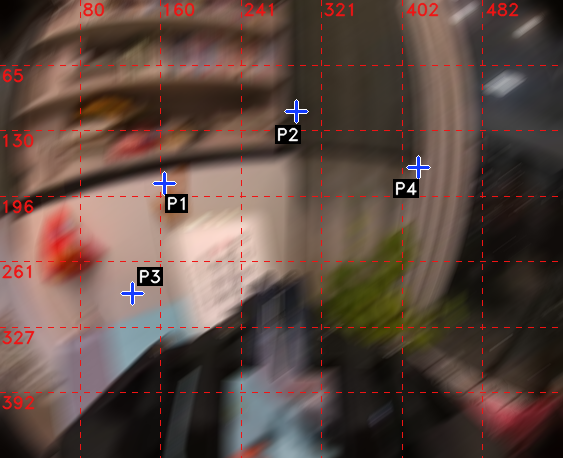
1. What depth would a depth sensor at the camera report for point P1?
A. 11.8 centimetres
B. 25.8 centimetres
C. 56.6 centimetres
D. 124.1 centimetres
C
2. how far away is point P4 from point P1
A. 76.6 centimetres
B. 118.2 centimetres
A
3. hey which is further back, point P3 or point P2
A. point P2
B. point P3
A
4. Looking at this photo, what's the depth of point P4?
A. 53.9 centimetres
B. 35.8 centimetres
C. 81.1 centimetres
A
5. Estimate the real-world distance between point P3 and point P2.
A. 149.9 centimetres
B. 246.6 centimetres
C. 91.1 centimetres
C
